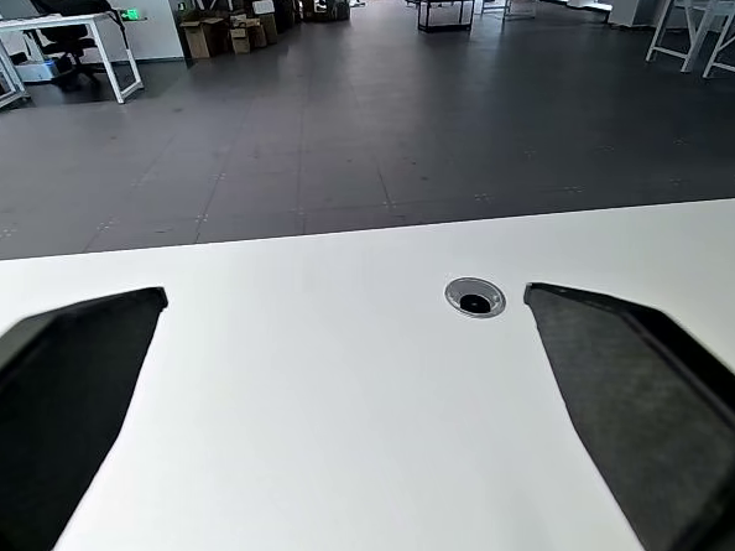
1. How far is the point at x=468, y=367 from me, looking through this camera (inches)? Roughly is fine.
Depth: 14 in.
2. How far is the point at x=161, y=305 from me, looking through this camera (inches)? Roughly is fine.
Depth: 4 in.
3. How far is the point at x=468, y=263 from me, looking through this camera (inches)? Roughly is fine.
Depth: 19 in.
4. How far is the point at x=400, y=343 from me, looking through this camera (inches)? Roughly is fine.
Depth: 15 in.
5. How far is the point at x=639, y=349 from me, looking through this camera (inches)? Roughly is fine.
Depth: 2 in.
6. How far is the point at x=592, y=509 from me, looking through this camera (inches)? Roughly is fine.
Depth: 10 in.
